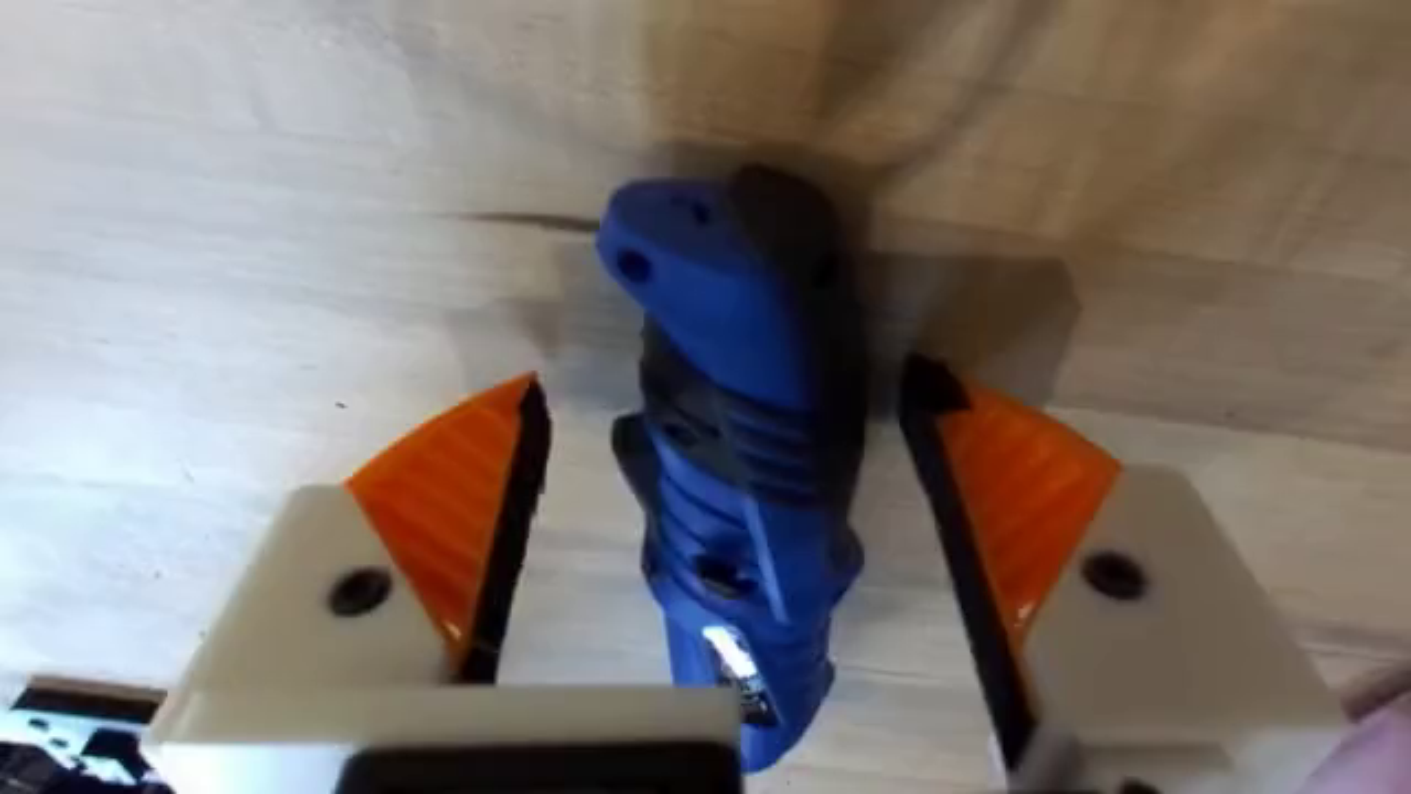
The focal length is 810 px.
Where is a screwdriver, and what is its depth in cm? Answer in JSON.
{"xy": [735, 420], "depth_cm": 18.3}
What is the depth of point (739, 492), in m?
0.19
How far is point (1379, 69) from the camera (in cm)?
15.3
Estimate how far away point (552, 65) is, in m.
0.16
